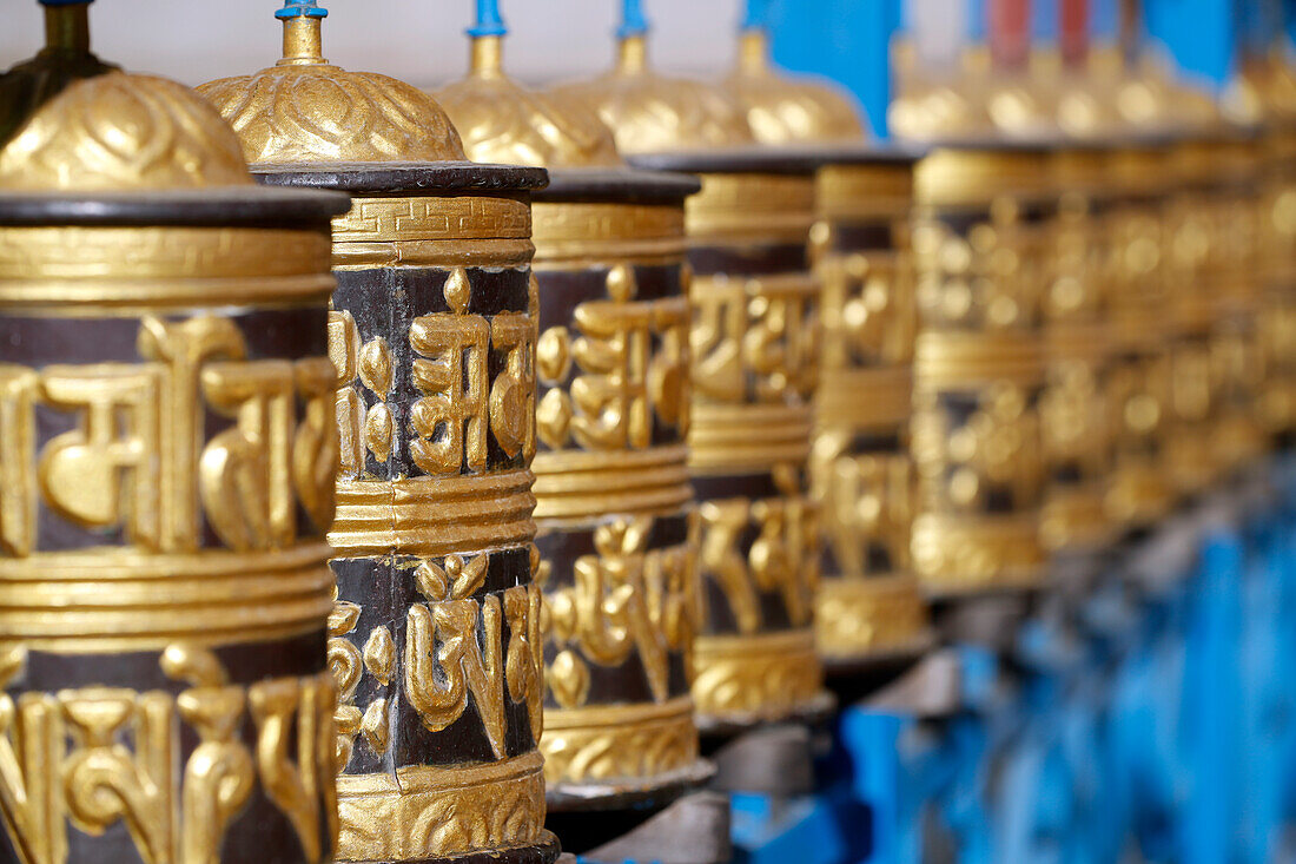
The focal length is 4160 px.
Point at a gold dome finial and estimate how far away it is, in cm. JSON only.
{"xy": [788, 100], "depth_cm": 280.8}
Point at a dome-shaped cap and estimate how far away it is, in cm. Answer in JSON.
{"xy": [658, 106], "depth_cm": 256.4}
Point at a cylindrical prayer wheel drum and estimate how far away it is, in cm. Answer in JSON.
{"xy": [603, 447], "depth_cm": 226.5}
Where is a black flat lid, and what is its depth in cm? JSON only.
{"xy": [404, 176], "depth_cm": 198.0}
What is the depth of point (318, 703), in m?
1.876
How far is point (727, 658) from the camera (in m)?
2.579
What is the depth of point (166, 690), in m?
1.822
